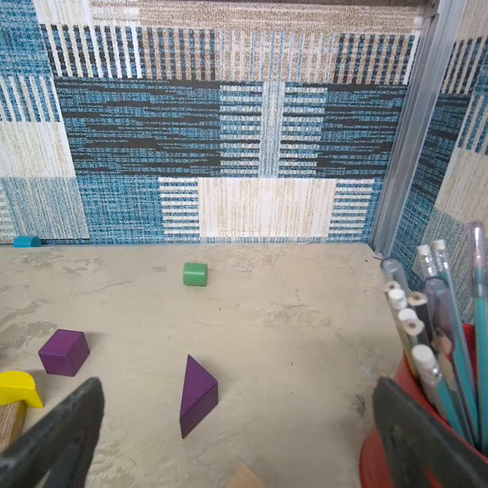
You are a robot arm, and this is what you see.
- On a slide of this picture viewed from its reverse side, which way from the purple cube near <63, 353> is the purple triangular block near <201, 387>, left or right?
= left
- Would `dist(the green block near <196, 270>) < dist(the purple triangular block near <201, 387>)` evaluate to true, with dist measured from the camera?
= no
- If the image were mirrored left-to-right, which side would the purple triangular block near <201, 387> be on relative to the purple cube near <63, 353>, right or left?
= left
